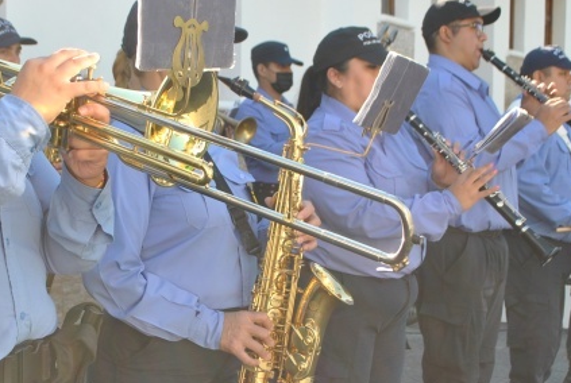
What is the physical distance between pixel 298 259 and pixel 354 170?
651 mm

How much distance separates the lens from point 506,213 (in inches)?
183

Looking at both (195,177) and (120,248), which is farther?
(120,248)

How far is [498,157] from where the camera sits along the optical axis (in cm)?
474

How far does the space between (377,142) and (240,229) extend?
42.2 inches

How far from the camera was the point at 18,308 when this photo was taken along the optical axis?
229 centimetres

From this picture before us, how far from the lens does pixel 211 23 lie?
2398 mm

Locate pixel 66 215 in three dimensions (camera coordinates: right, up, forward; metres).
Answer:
(-0.53, -0.06, 2.46)

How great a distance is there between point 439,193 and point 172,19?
6.42 feet

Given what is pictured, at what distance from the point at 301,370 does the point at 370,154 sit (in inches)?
39.7

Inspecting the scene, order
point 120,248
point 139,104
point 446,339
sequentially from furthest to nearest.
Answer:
point 446,339
point 120,248
point 139,104

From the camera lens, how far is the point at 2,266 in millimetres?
2285

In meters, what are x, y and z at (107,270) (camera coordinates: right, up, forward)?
(-0.52, -0.23, 2.97)

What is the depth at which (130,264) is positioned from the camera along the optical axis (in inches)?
117

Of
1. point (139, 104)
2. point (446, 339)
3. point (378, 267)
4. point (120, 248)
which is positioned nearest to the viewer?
point (139, 104)

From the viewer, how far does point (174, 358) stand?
302 cm

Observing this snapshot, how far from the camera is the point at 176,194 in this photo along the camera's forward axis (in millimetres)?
3079

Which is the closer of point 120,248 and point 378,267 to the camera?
point 120,248

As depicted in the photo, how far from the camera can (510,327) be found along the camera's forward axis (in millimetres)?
5856

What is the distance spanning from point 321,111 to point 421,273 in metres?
1.05

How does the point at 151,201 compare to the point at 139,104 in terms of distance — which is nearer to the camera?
the point at 139,104

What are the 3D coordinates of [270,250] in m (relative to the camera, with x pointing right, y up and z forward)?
(-0.05, -0.19, 3.35)

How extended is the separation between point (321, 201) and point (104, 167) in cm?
166
